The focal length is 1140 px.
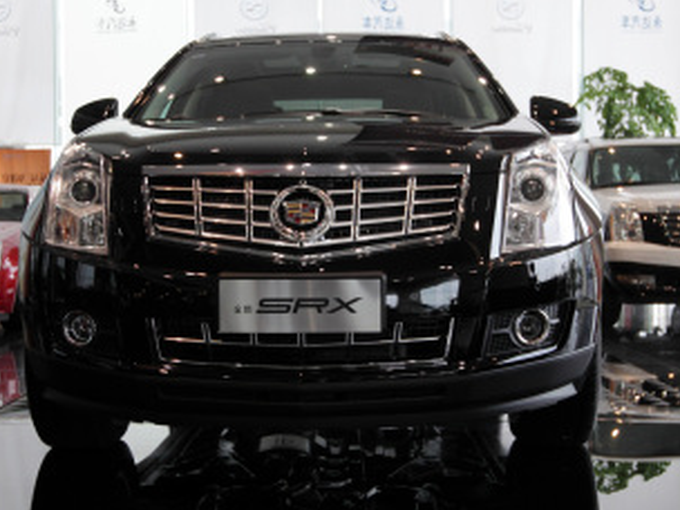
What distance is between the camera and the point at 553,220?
263 centimetres

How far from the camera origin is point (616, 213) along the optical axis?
7207 millimetres

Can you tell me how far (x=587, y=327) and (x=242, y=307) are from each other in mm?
823

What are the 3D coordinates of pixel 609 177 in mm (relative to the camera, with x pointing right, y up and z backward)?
(1923, 551, -8039)

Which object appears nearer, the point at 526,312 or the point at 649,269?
the point at 526,312

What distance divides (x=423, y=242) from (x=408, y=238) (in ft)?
0.12

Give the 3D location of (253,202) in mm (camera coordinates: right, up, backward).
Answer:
(-188, 116, -2538)

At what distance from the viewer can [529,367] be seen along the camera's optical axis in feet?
8.25

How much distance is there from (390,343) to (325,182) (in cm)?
38

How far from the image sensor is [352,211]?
2.52 meters

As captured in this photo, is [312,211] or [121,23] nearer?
[312,211]

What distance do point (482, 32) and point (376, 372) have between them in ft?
44.4

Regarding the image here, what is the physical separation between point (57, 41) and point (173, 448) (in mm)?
13454

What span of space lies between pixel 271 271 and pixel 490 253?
484 mm

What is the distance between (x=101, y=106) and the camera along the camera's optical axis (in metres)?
3.72

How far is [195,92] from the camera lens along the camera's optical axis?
11.8 feet

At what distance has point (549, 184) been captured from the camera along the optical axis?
2.68m

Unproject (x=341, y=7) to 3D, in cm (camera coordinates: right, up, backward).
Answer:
(2, 337, -1566)

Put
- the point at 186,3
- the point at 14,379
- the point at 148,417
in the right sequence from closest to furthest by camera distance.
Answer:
the point at 148,417
the point at 14,379
the point at 186,3

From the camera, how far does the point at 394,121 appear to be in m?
2.97

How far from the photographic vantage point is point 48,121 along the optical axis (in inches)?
627

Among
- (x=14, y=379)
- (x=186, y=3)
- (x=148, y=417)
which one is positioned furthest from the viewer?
(x=186, y=3)

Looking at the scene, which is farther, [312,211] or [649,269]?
[649,269]
